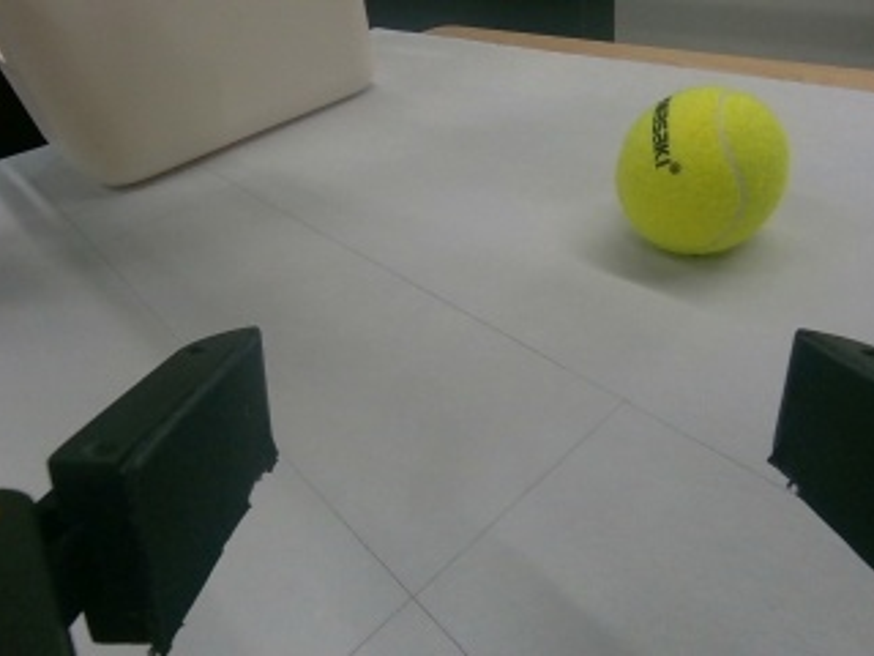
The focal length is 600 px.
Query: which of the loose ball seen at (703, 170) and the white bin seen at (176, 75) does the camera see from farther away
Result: The white bin
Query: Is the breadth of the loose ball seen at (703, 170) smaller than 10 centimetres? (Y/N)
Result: Y
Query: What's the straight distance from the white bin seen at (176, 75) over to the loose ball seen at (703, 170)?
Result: 33.6 centimetres
